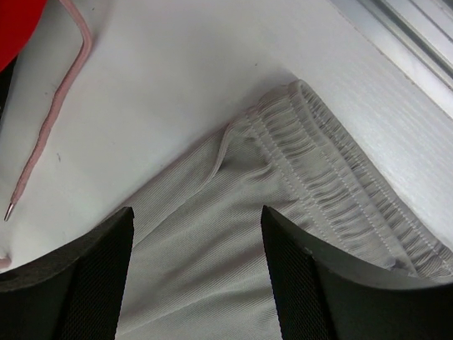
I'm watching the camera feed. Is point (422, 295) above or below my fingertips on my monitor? Below.
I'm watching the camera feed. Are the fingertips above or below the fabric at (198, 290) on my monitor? Above.
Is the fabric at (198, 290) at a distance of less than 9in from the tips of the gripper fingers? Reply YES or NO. YES.
